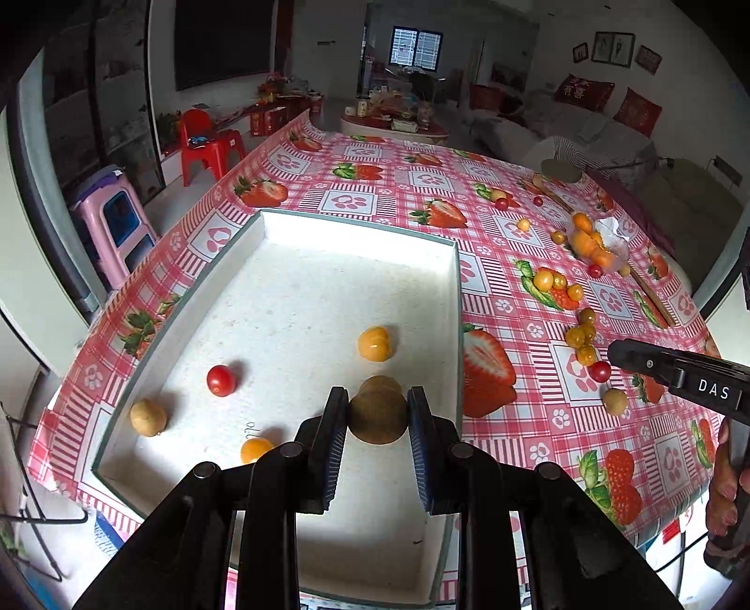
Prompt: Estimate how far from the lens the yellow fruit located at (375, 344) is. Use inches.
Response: I'd say 7.6 in.

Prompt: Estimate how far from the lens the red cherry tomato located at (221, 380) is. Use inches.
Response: I'd say 6.4 in.

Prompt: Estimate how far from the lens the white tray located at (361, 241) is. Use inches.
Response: I'd say 11.1 in.

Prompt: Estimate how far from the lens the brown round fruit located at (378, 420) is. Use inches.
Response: I'd say 4.2 in.

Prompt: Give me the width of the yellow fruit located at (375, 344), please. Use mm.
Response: Somewhere near 25 mm.

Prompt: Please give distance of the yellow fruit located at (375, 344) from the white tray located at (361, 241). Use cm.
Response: I get 13.0 cm.

